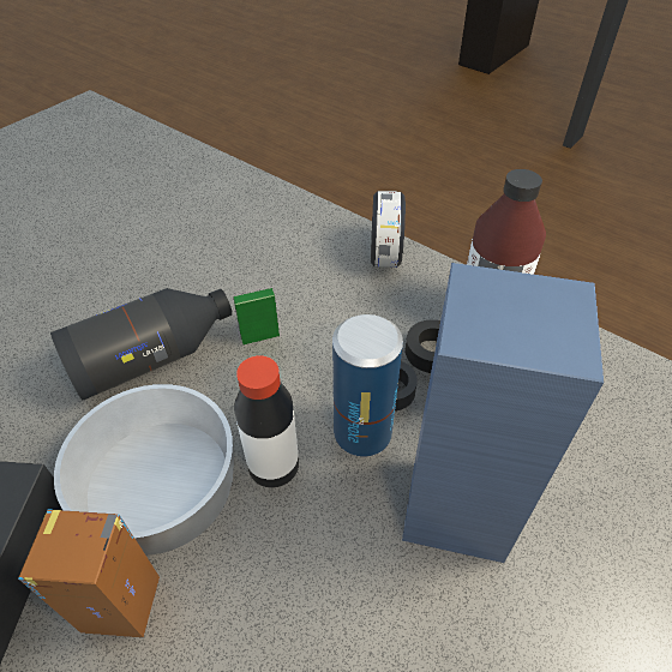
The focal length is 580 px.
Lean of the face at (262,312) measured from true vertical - 0 deg
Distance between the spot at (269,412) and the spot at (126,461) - 171 mm
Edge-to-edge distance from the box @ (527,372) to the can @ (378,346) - 27 mm
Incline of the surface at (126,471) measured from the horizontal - 0 deg
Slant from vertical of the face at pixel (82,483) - 12 deg
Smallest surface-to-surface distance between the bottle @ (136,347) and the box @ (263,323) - 7 mm
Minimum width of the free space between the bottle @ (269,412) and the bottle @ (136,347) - 117 mm
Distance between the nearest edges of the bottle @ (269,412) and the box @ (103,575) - 104 mm
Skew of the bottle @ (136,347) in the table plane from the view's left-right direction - 32 deg
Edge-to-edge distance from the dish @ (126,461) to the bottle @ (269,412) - 7 mm
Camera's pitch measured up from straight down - 42 deg
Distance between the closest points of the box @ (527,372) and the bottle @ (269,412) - 98 mm
